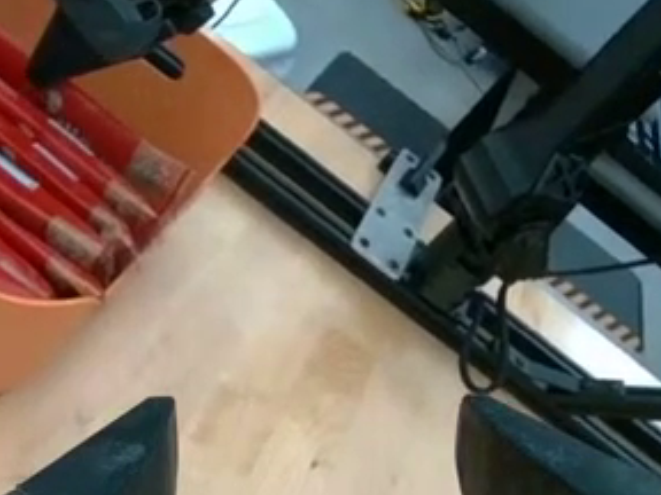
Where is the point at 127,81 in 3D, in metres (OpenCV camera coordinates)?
(-0.141, -0.114, 0.511)

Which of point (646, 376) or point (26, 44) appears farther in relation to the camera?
point (646, 376)

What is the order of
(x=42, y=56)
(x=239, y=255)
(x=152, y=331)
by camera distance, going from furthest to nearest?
(x=239, y=255) → (x=152, y=331) → (x=42, y=56)

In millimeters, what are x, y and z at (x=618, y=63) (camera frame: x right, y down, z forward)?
(181, -116, 502)

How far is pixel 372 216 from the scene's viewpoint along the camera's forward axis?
2.121 ft

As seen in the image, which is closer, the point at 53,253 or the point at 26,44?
the point at 53,253

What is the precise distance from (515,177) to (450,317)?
0.456 ft

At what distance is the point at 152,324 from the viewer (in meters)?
0.47

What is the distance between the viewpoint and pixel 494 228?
0.56 metres

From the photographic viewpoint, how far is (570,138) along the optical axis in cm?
53.0

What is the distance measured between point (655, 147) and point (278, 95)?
488 millimetres

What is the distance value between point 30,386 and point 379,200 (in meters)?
0.36

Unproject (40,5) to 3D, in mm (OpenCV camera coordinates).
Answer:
(-190, -158, 481)

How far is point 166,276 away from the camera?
0.50 meters

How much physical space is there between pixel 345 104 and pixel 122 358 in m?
2.25

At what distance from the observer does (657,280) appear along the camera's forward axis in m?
3.15

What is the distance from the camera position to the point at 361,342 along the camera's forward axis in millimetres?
571

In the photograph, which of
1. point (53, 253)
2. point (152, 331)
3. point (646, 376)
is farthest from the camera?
point (646, 376)

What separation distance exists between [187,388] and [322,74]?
2.31m

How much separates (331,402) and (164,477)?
431mm

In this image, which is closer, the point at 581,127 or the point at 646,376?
the point at 581,127

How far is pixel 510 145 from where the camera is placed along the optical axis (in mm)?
558

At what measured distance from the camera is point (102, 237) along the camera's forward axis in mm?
357
